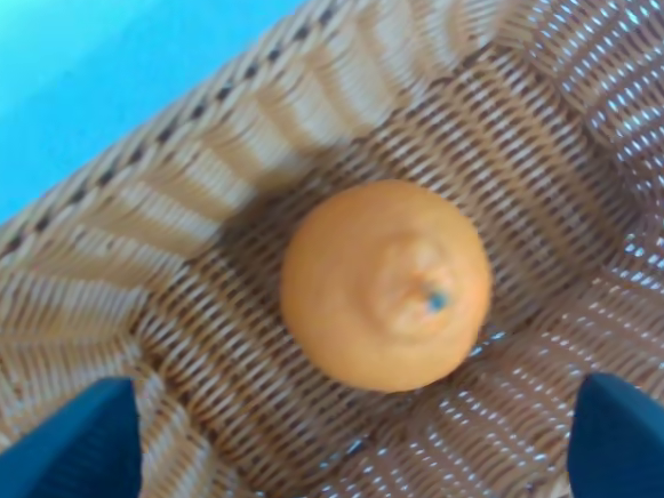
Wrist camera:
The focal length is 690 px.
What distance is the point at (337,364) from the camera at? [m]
0.253 m
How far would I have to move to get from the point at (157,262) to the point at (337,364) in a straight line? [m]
0.092 m
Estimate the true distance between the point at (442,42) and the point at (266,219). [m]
0.108 m
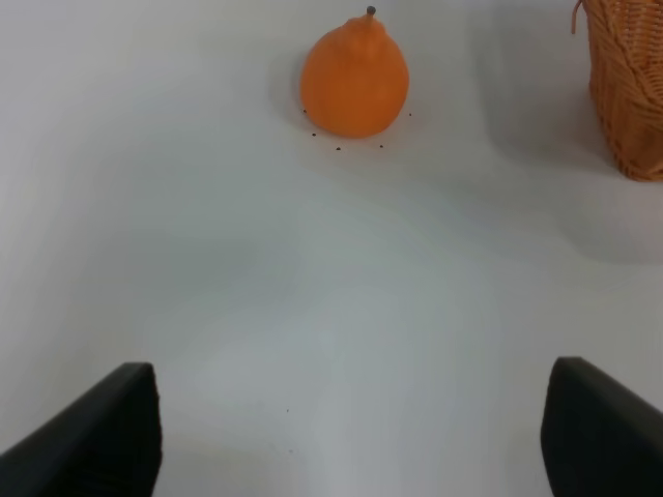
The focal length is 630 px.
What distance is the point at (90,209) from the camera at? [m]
0.456 m
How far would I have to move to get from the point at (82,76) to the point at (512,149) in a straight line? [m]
0.358 m
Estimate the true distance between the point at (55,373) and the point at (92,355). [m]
0.023 m
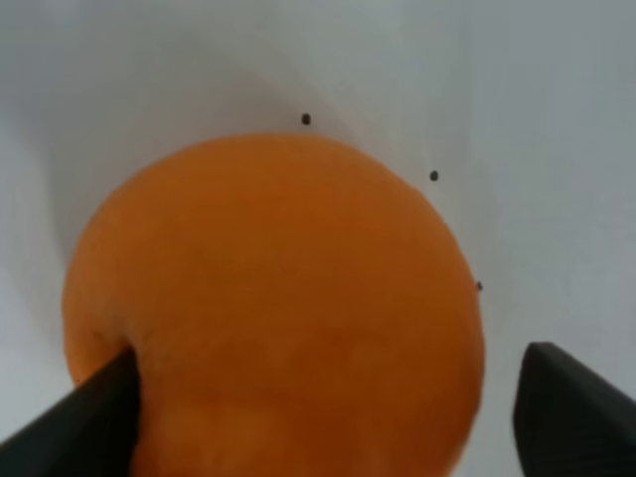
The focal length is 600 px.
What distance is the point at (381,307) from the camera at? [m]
0.102 m
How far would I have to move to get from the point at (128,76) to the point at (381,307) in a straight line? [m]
0.071 m
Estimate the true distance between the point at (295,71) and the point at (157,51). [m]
0.028 m
